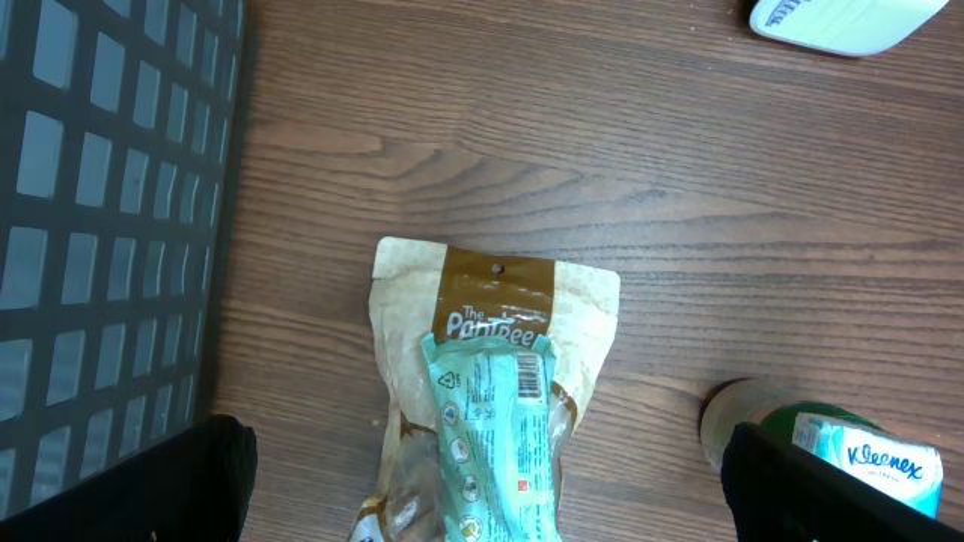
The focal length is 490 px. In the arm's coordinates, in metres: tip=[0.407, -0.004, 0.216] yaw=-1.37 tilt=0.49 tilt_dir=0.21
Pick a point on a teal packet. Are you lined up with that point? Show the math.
Teal packet: pixel (490, 375)
Where the gripper would land: (483, 344)
Error right in the picture ≈ 0.004 m
Error up in the picture ≈ -0.016 m
Picture right, in the arm's axes = (cos(yaw), sin(yaw)) = (cos(-1.37), sin(-1.37)) = (0.199, -0.980)
Picture up, in the arm's axes = (-sin(yaw), cos(yaw)) = (0.980, 0.199)
Move = error right × picture right + error up × picture up = 0.004 × (0.199, -0.980) + (-0.016) × (0.980, 0.199) = (-0.015, -0.007) m
New position = tip + move = (0.407, -0.004) + (-0.015, -0.007) = (0.392, -0.011) m
Length of the move = √((-0.015)² + (-0.007)²) = 0.017 m
Lined up (within 0.02 m)? 0.017 < 0.02, so yes
